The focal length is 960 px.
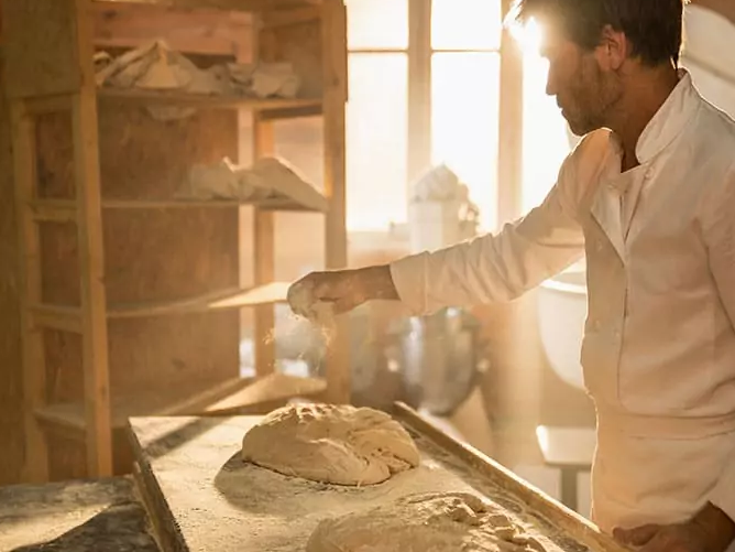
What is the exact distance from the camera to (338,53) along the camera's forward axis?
2988 millimetres

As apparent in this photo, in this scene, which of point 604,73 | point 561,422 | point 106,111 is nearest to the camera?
point 604,73

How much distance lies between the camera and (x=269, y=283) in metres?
3.33

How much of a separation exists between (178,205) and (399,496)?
4.56 feet

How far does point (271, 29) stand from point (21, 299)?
3.96ft

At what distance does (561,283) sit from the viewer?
3.75 metres

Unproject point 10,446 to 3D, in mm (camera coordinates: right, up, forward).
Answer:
(-1143, -546, 3043)

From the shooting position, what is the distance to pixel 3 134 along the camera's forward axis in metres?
2.92

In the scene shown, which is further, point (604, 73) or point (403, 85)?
point (403, 85)

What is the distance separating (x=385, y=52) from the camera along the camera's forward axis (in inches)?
172

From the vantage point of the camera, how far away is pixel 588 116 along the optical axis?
1503mm

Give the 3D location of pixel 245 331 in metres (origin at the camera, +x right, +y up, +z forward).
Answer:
(-0.66, -0.30, 5.16)

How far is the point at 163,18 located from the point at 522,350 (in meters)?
2.13

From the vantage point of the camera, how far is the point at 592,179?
65.5 inches

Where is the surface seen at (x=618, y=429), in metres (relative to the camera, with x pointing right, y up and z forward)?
(0.41, -0.25, 1.57)

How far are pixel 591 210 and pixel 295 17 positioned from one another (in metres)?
1.83

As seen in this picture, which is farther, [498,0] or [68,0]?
[498,0]

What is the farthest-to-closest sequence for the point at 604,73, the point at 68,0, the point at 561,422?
1. the point at 561,422
2. the point at 68,0
3. the point at 604,73

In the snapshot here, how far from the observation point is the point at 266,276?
341 centimetres

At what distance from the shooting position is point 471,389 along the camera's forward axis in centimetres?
431

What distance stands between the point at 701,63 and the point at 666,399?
2716 mm

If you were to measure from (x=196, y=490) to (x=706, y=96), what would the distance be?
2946 mm

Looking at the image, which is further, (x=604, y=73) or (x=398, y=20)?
(x=398, y=20)
